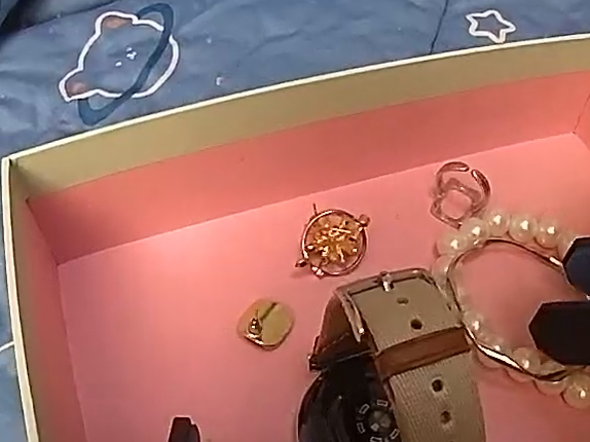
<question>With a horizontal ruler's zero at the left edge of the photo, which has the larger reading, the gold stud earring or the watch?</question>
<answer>The watch.</answer>
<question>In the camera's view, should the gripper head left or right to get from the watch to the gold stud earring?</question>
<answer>Left.</answer>
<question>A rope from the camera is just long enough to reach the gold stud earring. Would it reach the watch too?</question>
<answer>Yes.</answer>
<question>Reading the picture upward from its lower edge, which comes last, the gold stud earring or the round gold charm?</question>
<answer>The round gold charm.</answer>
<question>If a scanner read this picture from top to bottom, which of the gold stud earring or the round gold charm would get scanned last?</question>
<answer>The gold stud earring.</answer>
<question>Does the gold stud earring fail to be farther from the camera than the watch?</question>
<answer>No.</answer>
